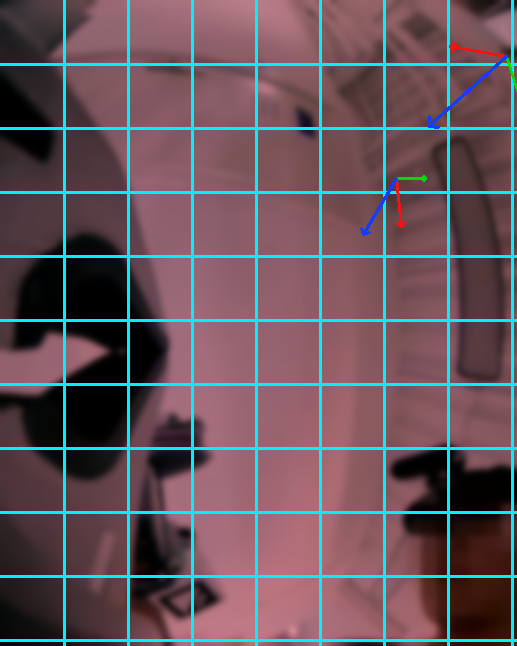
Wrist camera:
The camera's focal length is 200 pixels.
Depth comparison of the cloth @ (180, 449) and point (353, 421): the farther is point (353, 421).
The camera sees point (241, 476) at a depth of 30.7 inches.
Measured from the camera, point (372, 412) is 45.7 inches away.
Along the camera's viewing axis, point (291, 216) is 36.2 inches out.
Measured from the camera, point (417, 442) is 42.7 inches away.
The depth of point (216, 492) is 28.6 inches.
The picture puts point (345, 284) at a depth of 41.5 inches.
